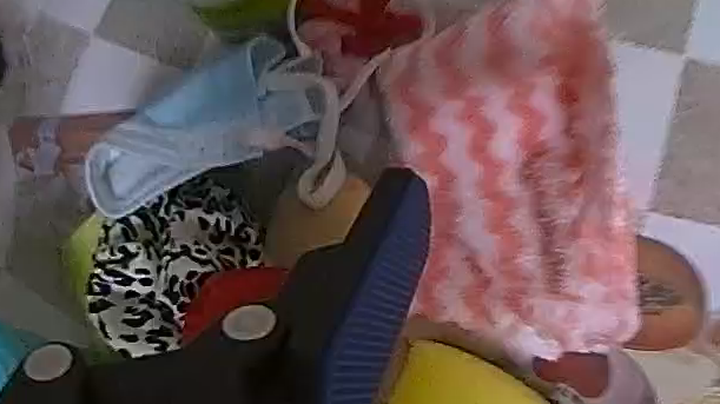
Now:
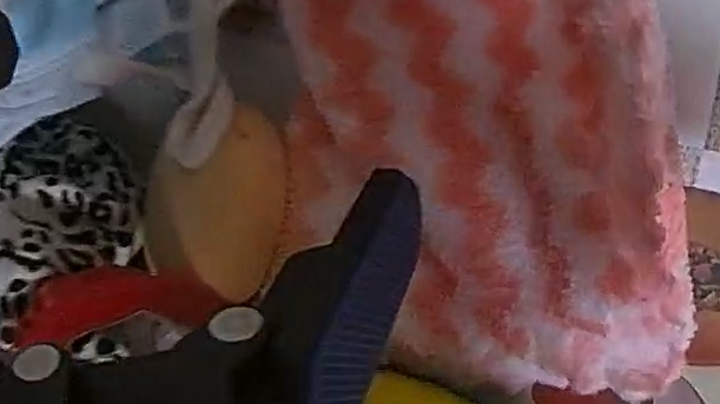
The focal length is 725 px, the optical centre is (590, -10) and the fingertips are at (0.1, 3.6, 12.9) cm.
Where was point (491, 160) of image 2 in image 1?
[517, 206]
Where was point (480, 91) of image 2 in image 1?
[512, 165]
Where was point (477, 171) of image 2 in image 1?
[508, 212]
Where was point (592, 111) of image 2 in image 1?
[579, 176]
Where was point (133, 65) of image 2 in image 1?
[286, 138]
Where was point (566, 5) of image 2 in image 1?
[566, 117]
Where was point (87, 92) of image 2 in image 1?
[252, 153]
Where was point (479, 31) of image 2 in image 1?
[512, 130]
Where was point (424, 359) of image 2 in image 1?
[467, 333]
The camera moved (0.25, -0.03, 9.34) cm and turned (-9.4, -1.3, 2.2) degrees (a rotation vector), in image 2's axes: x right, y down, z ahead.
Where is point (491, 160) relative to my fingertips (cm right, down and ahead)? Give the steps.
Same point in image 1: (517, 206)
Lens distortion: small
Without the rotation = (517, 206) rotated by (9.4, 1.3, -2.2) degrees = (542, 83)
Disparity in y = 83 − 160 = -77 px
Pixels from centre = 83 − (-10) = 93 px
Depth = (focal length × move down − pixels from centre × move ahead) / disparity = (725 × (-0.03) − 93 × 9.34) / (-77) = (-21.75 − 868.62) / (-77) = -890.37 / (-77) = 11.6 cm
Right of the camera = (x − centre x) × depth / focal length = (491 − 590) × 11.6 / 725 = -1.6 cm
Down from the camera = (y − centre y) × depth / focal length = (160 − (-10)) × 11.6 / 725 = 2.7 cm
Offset = (right, down, depth) − fingertips = (-1.6, 2.7, 11.6) − (0.1, 3.6, 12.9) = (-1.7, -0.9, -1.3) cm
Between the fingers? maybe
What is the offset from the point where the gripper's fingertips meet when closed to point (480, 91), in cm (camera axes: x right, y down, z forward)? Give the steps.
Same point in image 1: (512, 165)
Lens distortion: small
Without the rotation = (512, 165) rotated by (9.4, 1.3, -2.2) degrees = (535, 45)
Disparity in x = 535 − 480 = 55 px
Pixels from centre = 535 − 590 = -55 px
Depth = (focal length × move right − pixels from centre × move ahead) / disparity = (725 × 0.25 − (-55) × 9.34) / 55 = (181.25 − (-513.7)) / 55 = 694.95 / 55 = 12.6 cm
Right of the camera = (x − centre x) × depth / focal length = (480 − 590) × 12.6 / 725 = -1.9 cm
Down from the camera = (y − centre y) × depth / focal length = (91 − (-10)) × 12.6 / 725 = 1.8 cm
Offset = (right, down, depth) − fingertips = (-1.9, 1.8, 12.6) − (0.1, 3.6, 12.9) = (-2.0, -1.8, -0.3) cm
Between the fingers? no
